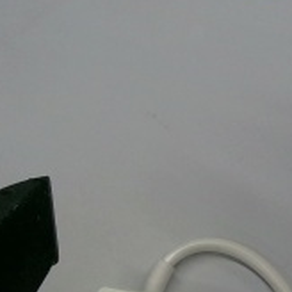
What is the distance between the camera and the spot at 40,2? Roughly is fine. 42 cm from the camera.
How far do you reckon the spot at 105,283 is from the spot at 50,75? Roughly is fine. Straight line: 19 cm.
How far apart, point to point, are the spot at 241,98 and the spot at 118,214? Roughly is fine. Around 12 cm, point to point.
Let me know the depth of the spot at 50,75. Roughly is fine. About 33 cm from the camera.
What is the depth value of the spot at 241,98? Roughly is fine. The depth is 26 cm.
